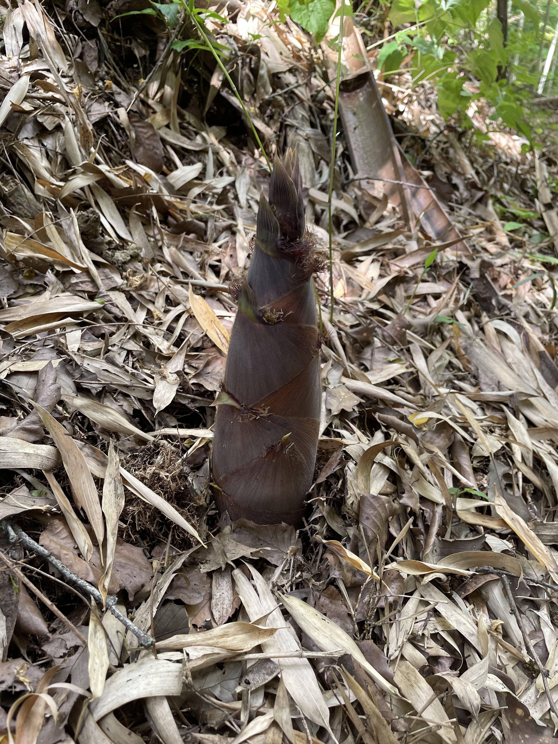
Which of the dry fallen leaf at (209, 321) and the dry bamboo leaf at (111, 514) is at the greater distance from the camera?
dry fallen leaf

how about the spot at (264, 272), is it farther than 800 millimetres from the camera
no

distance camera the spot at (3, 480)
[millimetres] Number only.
520

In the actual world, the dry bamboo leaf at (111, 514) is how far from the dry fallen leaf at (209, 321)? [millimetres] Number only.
242

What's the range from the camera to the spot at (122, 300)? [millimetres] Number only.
674

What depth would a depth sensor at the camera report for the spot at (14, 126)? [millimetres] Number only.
701

